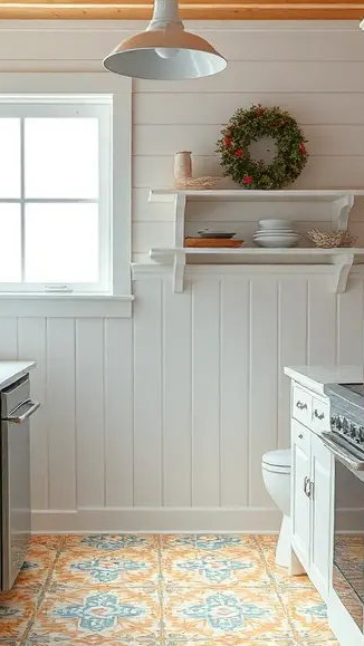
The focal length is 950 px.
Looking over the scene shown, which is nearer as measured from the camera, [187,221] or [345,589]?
[345,589]

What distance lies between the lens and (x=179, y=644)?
321 centimetres

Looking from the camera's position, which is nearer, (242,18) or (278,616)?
(278,616)

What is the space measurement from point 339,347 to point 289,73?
4.43 feet

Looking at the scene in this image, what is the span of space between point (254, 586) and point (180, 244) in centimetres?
159

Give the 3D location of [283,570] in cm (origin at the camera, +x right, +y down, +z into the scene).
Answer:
(44, 107, 408)

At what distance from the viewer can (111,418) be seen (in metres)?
4.67

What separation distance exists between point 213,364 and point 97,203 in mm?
976

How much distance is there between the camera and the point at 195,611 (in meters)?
3.54

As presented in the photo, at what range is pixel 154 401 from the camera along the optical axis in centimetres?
468

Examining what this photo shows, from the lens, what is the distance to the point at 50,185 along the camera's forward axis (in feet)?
15.5

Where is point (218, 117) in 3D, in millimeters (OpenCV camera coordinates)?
(174, -989, 4668)

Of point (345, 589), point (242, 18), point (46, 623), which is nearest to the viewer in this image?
point (345, 589)

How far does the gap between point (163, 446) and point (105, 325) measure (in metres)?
0.67

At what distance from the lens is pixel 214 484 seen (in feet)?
15.4

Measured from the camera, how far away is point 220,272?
4653 mm

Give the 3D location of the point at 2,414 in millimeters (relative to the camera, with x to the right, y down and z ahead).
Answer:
(-654, 334, 3439)

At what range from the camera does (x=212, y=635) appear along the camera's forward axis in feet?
10.8

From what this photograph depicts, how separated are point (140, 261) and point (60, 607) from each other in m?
1.78

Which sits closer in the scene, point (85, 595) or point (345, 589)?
point (345, 589)

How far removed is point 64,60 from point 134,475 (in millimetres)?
2041

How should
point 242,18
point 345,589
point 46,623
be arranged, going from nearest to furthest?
point 345,589 < point 46,623 < point 242,18

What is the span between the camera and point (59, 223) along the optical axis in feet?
15.5
